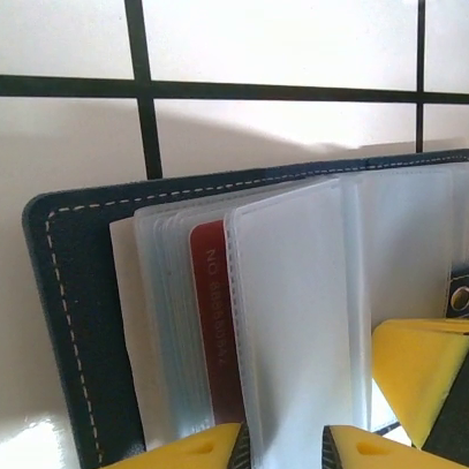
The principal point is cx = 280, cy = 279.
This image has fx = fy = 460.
> Locate the red card in 3D relative to the camera. Output x, y, z in mm, where the axes are x right, y down, z forward.
(-15, -9, 93)
